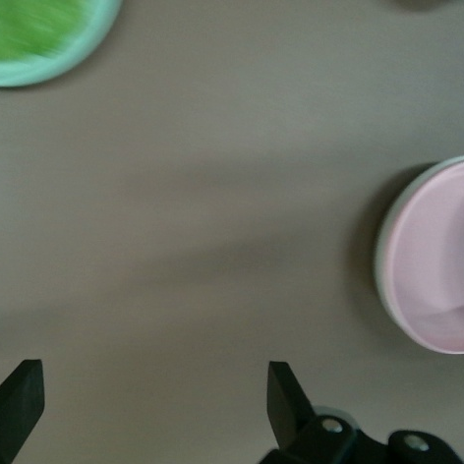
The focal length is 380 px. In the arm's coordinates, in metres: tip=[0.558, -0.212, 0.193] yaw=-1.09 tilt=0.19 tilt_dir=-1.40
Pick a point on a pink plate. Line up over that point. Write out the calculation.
Pink plate: at (435, 236)
Spot straight below the gripper: (130, 276)
Error right in the picture ≈ 0.320 m
Error up in the picture ≈ 0.027 m
Picture right, in the arm's axes = (cos(yaw), sin(yaw)) = (cos(-1.09), sin(-1.09)) = (0.462, -0.887)
Picture up, in the arm's axes = (-sin(yaw), cos(yaw)) = (0.887, 0.462)
Move = error right × picture right + error up × picture up = 0.320 × (0.462, -0.887) + 0.027 × (0.887, 0.462) = (0.172, -0.271) m
New position = tip + move = (0.558, -0.212) + (0.172, -0.271) = (0.730, -0.483) m
Distance to move = √(0.172² + (-0.271)²) = 0.321 m
Lined up before moving (within 0.02 m)? 0.321 ≥ 0.02, so no
